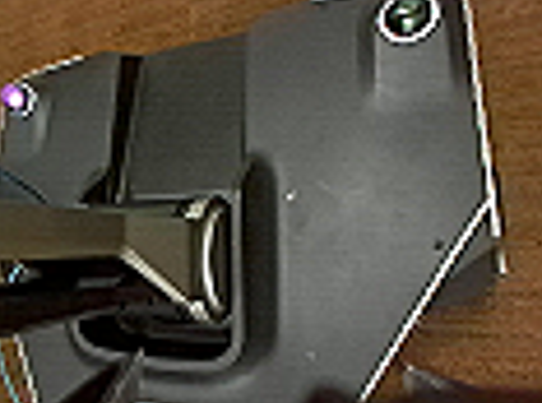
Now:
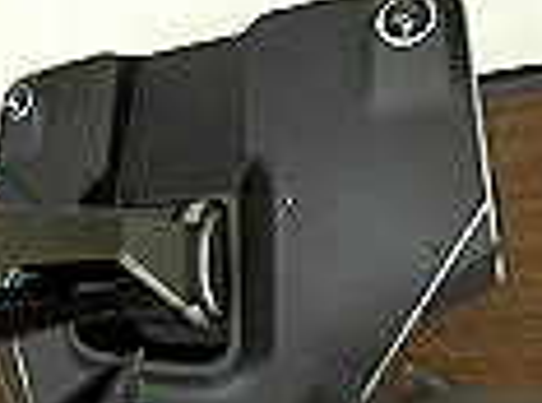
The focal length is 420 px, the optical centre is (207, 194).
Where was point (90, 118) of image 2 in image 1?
[93, 116]
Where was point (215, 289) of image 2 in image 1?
[218, 285]
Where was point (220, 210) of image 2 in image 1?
[222, 208]
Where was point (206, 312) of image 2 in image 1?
[208, 308]
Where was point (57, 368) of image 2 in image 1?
[61, 364]
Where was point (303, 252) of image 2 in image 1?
[305, 248]
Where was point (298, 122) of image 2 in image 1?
[300, 119]
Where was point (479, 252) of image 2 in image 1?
[478, 252]
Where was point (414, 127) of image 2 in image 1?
[415, 123]
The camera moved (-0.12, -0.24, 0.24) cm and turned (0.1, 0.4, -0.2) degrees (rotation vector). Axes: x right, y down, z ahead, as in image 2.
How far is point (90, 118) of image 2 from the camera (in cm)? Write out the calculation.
Same point in image 1: (93, 116)
Lens distortion: small
Without the rotation = (93, 116) rotated by (-0.1, -0.4, 0.2) degrees = (90, 116)
Shift in y = 116 - 118 = -2 px, too small to triangulate
Depth ≈ 57.8 cm
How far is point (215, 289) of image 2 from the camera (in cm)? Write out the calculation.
Same point in image 1: (218, 285)
Lens distortion: small
Without the rotation = (218, 285) rotated by (-0.1, -0.4, 0.2) degrees = (215, 286)
Shift in y = 286 - 289 = -3 px, too small to triangulate
Depth ≈ 37.8 cm
